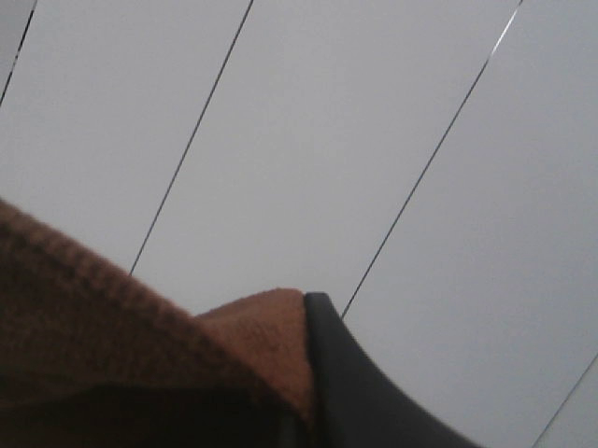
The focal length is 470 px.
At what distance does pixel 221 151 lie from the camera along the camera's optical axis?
740mm

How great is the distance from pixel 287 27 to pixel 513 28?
0.331 meters

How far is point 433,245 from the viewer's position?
727mm

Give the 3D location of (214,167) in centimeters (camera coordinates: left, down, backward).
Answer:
(13.5, -6.4, -74.4)

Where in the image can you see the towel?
(139, 327)

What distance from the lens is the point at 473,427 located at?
29.86 inches

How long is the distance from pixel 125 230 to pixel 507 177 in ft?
1.992

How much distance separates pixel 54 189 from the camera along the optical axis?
0.767m

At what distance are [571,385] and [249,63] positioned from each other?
0.713 metres

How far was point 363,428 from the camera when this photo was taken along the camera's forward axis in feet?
0.211

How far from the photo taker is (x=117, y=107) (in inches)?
29.29

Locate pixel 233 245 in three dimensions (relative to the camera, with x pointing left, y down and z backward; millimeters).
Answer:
(107, 61, -753)

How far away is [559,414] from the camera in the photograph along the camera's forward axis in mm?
749

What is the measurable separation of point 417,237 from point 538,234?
0.595 ft

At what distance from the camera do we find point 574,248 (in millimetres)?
719
